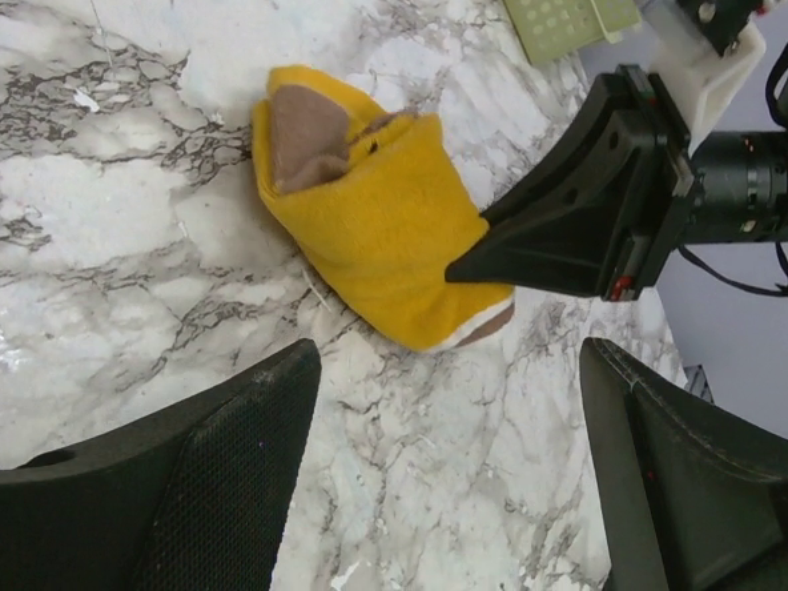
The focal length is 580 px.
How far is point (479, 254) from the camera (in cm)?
28.8
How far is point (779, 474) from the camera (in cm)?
6.3
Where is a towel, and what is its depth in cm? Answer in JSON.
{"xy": [360, 184], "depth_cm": 23.9}
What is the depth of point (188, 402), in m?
0.099
